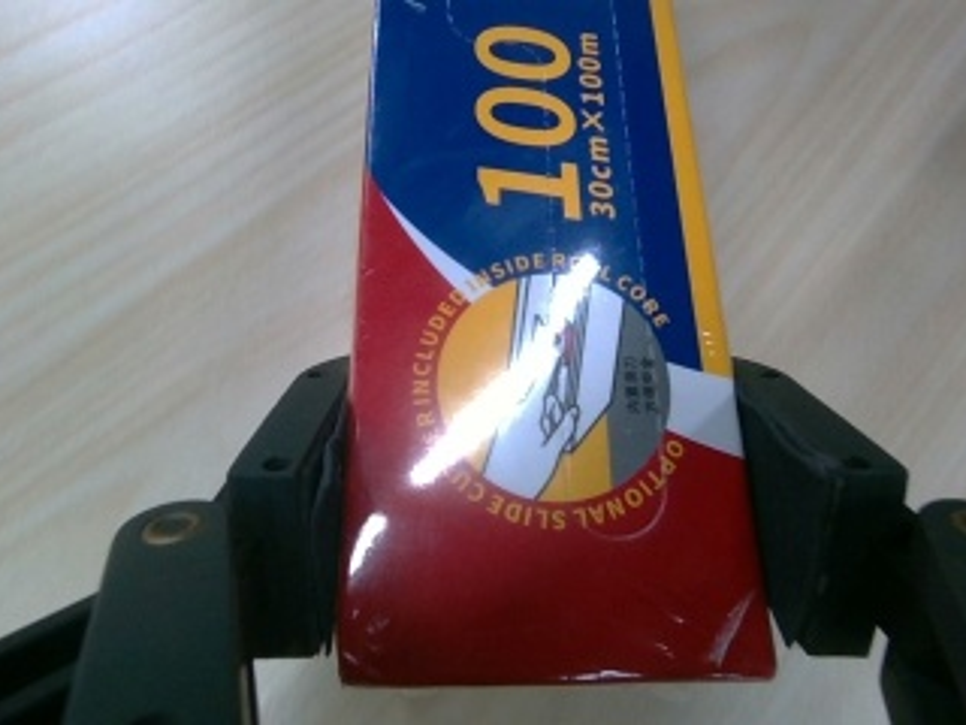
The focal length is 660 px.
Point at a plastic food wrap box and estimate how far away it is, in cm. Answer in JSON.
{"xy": [550, 557], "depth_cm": 7.7}
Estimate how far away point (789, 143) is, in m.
0.17
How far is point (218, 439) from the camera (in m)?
0.13
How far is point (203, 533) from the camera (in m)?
0.06
